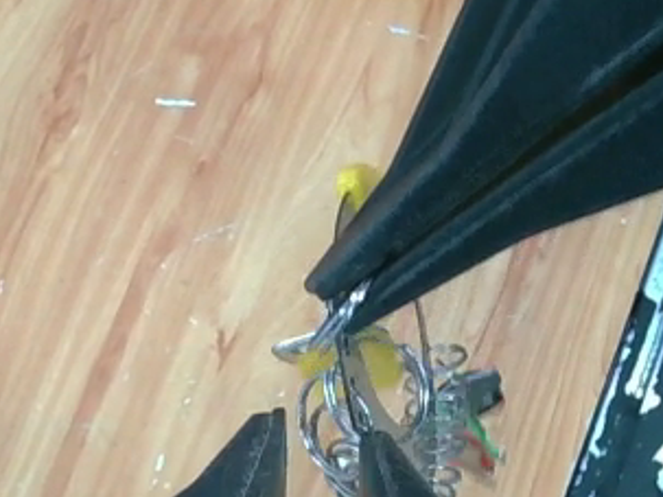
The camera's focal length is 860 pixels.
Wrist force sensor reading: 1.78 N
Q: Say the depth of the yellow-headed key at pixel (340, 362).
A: ~0.164 metres
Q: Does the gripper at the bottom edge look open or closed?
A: The gripper's two fingertips are apart, so it looks open.
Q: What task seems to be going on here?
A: A bunch of keys and rings seems to be getting handed over between two grippers.
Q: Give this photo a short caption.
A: Bunch of keys above a wooden surface
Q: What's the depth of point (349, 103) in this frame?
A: ~0.522 metres
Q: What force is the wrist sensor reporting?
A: The wrist sensor is reporting 1.78 N.
